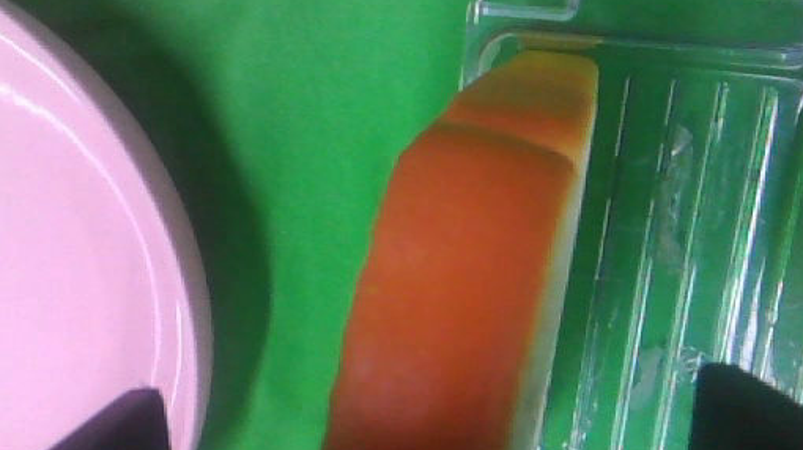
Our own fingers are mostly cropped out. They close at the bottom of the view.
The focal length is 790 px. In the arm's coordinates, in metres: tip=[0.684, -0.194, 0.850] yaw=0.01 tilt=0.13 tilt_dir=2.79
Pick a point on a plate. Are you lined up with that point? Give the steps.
Plate: at (60, 299)
Going straight down, the gripper lands at: (417, 433)
Offset right in the picture: about -0.114 m
Offset up in the picture: about -0.027 m (measured parallel to the ground, though from here the point appears above the landing spot)
Picture right, in the arm's axes = (cos(yaw), sin(yaw)) = (cos(0.01), sin(0.01)) = (1.000, 0.010)
Picture up, in the arm's axes = (-sin(yaw), cos(yaw)) = (-0.010, 1.000)
Move = offset right * picture right + offset up * picture up = -0.114 * (1.000, 0.010) + (-0.027) * (-0.010, 1.000) = (-0.114, -0.028) m
Goal = tip + move = (0.684, -0.194) + (-0.114, -0.028) = (0.570, -0.222) m
Distance to move = sqrt((-0.114)^2 + (-0.028)^2) = 0.117 m
Lined up (within 0.02 m)? 0.117 >= 0.02, so no
